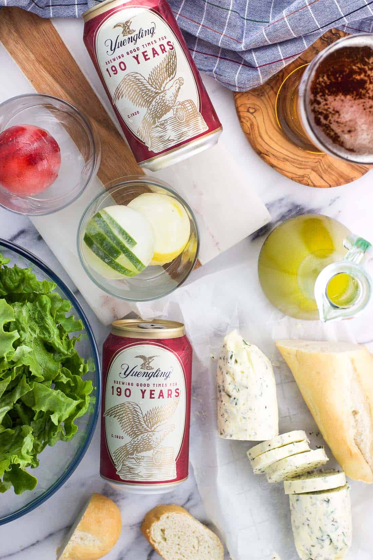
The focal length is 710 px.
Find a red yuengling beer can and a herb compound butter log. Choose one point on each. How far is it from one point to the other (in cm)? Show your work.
Red yuengling beer can: pixel (145, 406), depth ≈ 50.2 cm
Herb compound butter log: pixel (245, 392), depth ≈ 51.8 cm
Offset in the image plane ≈ 7.2 cm
Depth offset = 51.8 − 50.2 = 1.6 cm
Distance = √(offset in the image plane² + depth offset²) = √(7.2² + 1.6²) = 7.4 cm
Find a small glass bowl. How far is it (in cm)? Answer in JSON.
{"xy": [152, 274], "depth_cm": 51.8}
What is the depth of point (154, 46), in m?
0.461
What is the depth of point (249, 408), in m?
0.519
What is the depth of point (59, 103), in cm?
50.5
